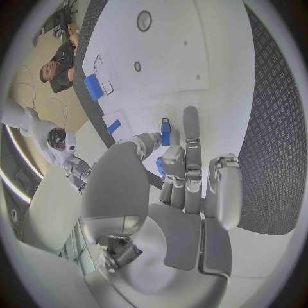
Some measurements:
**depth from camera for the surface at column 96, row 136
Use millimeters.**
Roughly 1106 mm.

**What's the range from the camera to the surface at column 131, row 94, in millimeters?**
The camera is 140 mm from the surface at column 131, row 94.

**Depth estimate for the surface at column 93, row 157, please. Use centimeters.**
It's about 105.9 cm away.

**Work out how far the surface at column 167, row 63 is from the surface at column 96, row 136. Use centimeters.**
~135.8 cm

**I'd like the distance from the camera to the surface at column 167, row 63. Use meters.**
Estimated at 0.076 m.

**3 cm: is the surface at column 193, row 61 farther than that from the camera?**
yes

